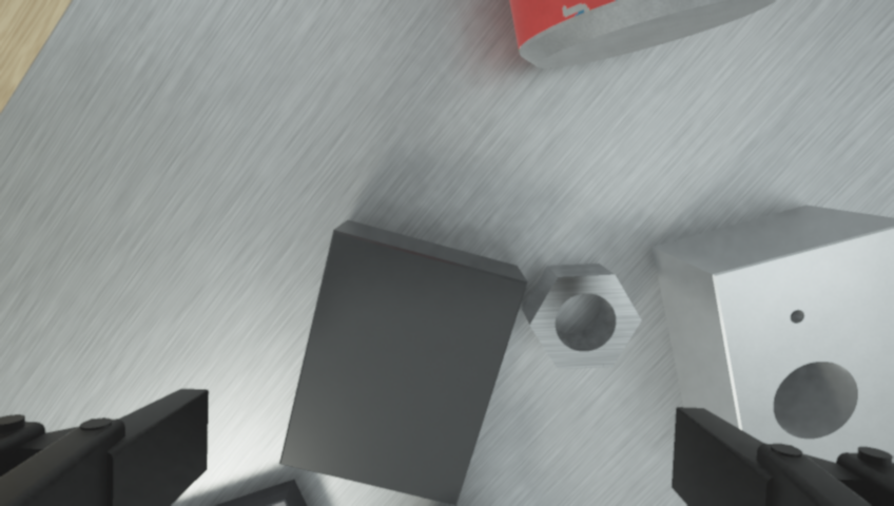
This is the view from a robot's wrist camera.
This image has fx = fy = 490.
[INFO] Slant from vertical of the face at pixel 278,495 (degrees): 1
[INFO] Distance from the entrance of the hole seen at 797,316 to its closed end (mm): 4
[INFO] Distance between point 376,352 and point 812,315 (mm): 127
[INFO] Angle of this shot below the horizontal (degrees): 78
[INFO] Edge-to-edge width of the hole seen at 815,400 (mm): 25
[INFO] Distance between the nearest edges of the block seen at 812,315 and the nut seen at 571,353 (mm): 14
